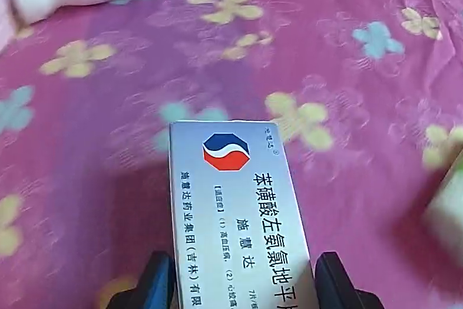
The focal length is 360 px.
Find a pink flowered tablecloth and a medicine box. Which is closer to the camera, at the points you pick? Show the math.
Pink flowered tablecloth: at (360, 47), depth ≈ 21.8 cm
Medicine box: at (248, 283), depth ≈ 10.4 cm
Comparison: 10.4 < 21.8
Answer: medicine box
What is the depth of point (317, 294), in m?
0.10
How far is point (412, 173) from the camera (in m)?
0.17
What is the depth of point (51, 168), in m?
0.16
